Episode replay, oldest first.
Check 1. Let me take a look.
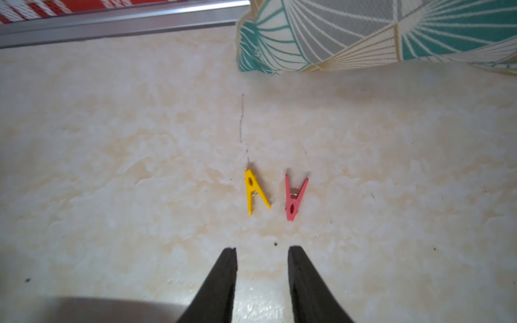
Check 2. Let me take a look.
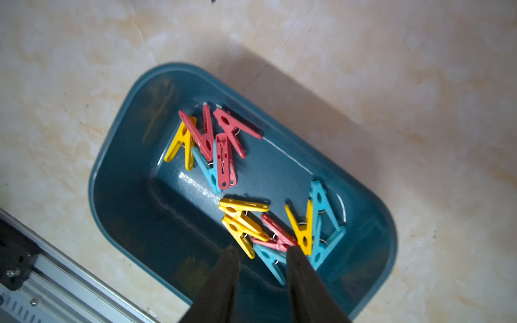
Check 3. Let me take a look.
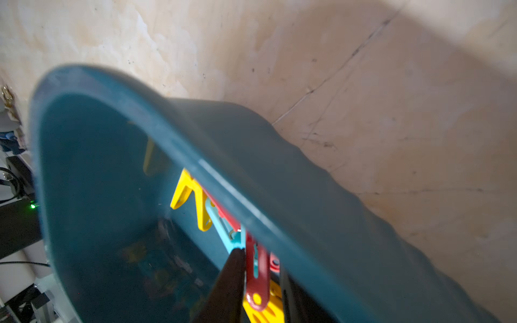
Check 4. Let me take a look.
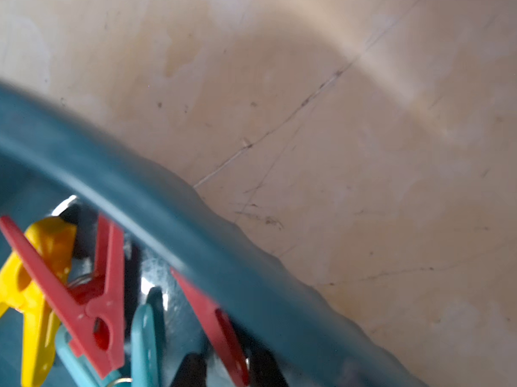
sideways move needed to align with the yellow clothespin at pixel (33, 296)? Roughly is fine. left by 6 centimeters
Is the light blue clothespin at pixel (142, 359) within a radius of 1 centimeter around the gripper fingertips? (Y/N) N
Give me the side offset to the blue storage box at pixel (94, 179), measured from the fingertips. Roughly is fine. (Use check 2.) left by 15 centimeters
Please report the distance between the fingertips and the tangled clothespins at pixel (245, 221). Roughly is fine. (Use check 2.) 11 centimeters
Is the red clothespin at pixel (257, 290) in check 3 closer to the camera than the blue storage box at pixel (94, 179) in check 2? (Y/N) Y
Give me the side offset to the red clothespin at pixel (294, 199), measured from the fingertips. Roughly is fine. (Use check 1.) right by 4 centimeters
